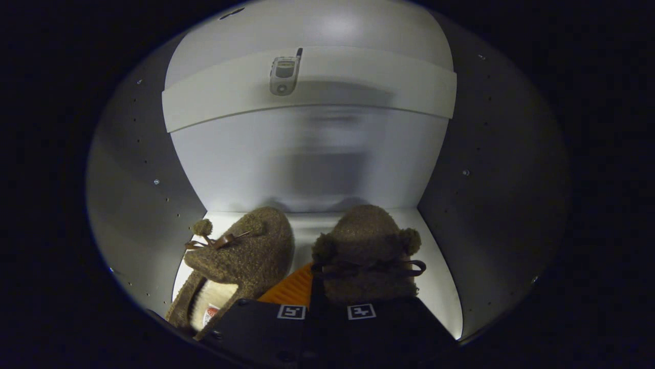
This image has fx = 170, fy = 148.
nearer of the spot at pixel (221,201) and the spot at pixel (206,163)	The spot at pixel (206,163)
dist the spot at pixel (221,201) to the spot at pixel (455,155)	12.7 in
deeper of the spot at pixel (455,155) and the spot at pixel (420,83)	The spot at pixel (455,155)
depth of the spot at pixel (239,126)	5.8 in
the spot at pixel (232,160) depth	6.9 in
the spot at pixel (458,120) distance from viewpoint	4.9 in
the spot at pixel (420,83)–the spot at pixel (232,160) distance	9.3 in
